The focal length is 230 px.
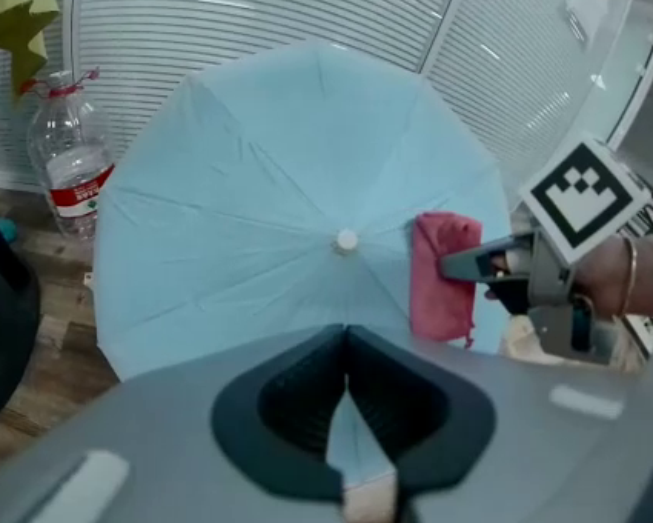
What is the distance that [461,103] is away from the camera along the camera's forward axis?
0.661 meters

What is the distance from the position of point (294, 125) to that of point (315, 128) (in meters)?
0.028

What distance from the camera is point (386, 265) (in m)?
0.238

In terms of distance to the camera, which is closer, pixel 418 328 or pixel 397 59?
pixel 418 328

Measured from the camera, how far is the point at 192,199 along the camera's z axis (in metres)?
0.244

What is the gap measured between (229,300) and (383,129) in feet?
0.928

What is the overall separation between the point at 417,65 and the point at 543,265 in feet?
2.474

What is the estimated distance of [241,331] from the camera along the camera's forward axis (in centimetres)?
24.2

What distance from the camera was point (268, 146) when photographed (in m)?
0.245

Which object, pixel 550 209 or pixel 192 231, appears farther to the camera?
pixel 192 231

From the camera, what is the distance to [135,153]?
10.53 inches

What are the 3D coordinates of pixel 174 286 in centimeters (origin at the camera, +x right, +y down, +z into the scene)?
(-17.6, 3.6, 24.9)

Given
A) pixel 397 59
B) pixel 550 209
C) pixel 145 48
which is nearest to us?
pixel 550 209

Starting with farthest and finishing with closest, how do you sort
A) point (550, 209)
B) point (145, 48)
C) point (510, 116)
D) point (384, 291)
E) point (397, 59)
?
1. point (510, 116)
2. point (397, 59)
3. point (145, 48)
4. point (384, 291)
5. point (550, 209)

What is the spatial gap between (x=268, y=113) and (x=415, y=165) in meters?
0.208

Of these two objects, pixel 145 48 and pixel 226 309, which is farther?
pixel 145 48

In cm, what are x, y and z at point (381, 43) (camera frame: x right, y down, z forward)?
(16.0, -62.1, 47.2)

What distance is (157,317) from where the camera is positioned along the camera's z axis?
0.251 meters

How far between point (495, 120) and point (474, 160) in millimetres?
766

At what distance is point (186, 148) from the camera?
0.828ft

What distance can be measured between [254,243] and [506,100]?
112.3 cm

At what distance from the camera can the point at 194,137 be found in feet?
0.828

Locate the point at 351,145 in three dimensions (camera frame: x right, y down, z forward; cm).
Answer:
(3.0, -14.0, 25.6)
